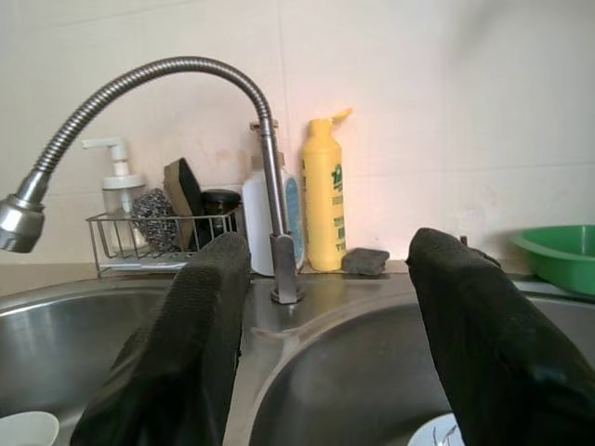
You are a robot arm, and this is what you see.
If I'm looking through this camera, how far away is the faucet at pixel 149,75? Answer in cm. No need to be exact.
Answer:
34 centimetres.
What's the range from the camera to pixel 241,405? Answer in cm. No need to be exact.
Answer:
27 centimetres.
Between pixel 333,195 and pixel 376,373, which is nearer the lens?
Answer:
Pixel 376,373.
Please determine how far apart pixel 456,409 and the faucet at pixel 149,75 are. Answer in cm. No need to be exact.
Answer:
35 centimetres.
